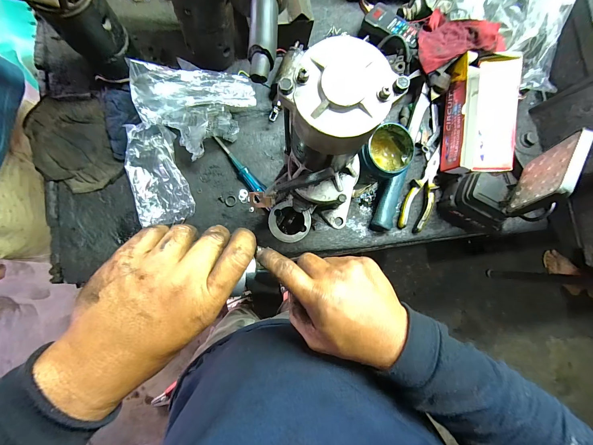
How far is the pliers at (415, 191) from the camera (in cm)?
53.3
